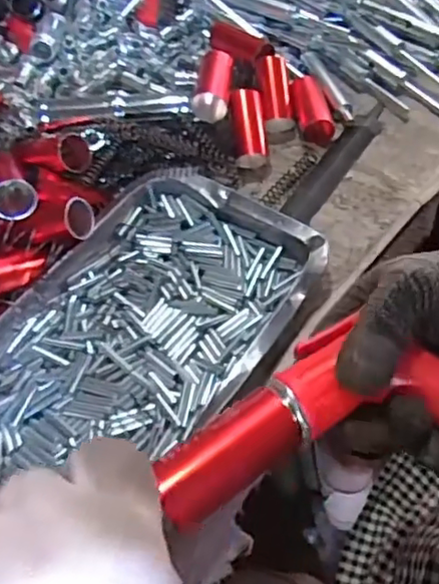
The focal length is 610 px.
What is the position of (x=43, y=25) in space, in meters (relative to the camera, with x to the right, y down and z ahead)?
(-0.186, -0.288, 0.649)

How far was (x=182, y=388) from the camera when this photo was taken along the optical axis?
0.406 meters

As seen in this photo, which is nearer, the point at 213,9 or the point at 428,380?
the point at 428,380

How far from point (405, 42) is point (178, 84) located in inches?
8.44

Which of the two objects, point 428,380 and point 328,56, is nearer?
point 428,380

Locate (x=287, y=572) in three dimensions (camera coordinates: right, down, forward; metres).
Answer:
(0.095, 0.366, 0.844)

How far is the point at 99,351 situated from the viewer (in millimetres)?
428

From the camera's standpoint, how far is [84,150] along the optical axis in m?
0.489

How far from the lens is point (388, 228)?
1.459ft

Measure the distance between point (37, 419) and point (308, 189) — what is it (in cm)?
25.8

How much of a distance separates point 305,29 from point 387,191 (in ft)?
0.666

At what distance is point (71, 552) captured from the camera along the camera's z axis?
0.631ft

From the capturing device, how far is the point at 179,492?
0.784 ft

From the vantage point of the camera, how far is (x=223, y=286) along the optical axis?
17.44 inches

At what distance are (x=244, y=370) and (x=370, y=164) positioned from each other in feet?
0.717

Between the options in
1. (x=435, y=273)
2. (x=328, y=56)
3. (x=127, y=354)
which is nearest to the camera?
(x=435, y=273)

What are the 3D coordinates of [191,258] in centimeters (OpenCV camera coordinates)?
(-1.9, -2.7, 45.9)

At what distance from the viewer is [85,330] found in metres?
0.437

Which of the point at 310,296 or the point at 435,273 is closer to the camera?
the point at 435,273

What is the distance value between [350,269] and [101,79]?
0.974 ft

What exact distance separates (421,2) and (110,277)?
1.285 feet

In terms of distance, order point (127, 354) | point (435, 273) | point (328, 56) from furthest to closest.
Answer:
point (328, 56) > point (127, 354) > point (435, 273)

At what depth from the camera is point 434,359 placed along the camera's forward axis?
0.863 ft
